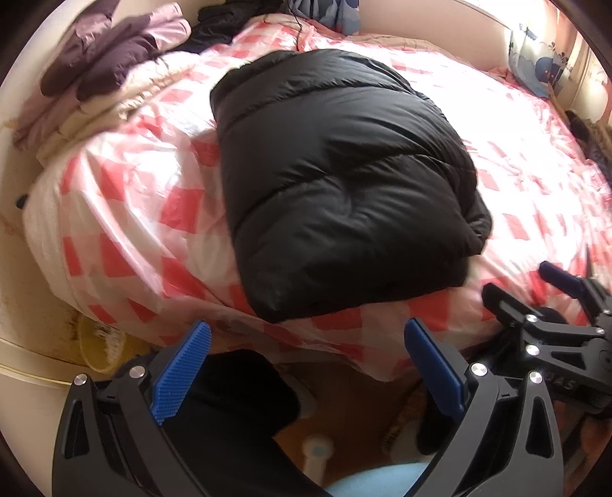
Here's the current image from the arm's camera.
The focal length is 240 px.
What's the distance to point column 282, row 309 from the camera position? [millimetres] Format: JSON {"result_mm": 124}
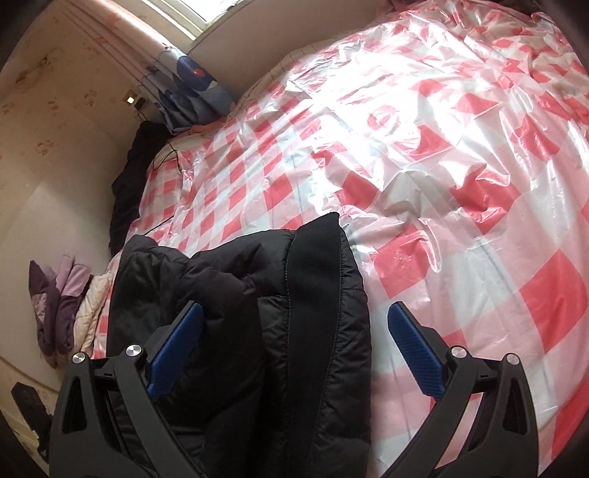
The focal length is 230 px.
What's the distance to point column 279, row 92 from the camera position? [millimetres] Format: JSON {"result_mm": 587}
